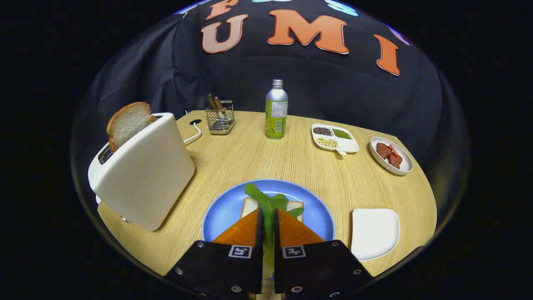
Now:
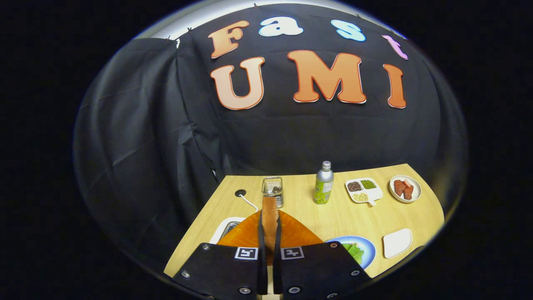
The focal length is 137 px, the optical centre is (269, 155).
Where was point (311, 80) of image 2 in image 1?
[288, 29]
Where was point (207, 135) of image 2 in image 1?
[186, 78]
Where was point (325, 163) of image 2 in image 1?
[275, 84]
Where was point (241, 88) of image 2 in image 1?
[222, 36]
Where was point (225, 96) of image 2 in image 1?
[208, 43]
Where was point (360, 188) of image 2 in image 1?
[330, 134]
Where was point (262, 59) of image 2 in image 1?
[246, 15]
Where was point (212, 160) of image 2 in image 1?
[186, 99]
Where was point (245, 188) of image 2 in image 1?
[202, 118]
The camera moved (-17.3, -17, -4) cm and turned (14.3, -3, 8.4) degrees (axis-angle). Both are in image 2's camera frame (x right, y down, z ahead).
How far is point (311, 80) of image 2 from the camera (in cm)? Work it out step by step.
In image 1: (288, 29)
Lens distortion: too large to triangulate
Estimated depth: about 51.7 cm
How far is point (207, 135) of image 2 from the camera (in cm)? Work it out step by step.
In image 1: (186, 78)
Lens distortion: too large to triangulate
Estimated depth: about 83.0 cm
